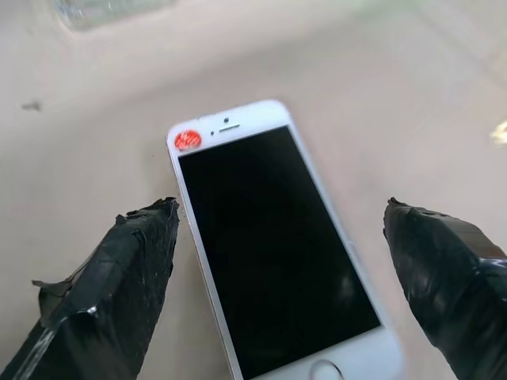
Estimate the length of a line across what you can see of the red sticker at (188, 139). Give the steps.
True size ≈ 1.2 cm
Edges: (174, 142), (199, 137)
Size in pixels = √((199 − 174)² + (142 − 137)²) = 25 px
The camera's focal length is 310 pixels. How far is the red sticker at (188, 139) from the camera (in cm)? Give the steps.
Depth = focal length × true size ÷ size in pixels = 310 × 1.2 ÷ 25 = 14.9 cm
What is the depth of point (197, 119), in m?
0.151
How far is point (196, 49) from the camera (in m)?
0.181
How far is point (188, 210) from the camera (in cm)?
13.1
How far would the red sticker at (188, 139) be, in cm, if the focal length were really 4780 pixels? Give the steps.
Depth = focal length × true size ÷ size in pixels = 4780 × 1.2 ÷ 25 = 229.4 cm
